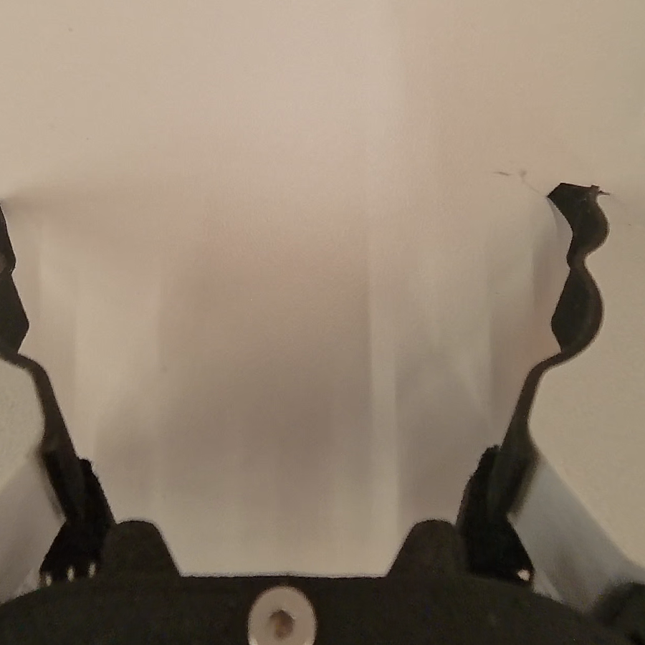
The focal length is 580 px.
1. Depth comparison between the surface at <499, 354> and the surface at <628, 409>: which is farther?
surface at <499, 354>
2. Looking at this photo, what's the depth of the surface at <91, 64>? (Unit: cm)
13.6
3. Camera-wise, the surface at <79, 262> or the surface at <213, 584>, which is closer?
surface at <213, 584>
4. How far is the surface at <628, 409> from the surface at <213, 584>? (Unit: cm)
5.5
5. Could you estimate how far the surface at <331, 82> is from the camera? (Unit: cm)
13.9
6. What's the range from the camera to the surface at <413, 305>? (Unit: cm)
14.1
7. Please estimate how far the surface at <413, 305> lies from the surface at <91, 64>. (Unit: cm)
10.2
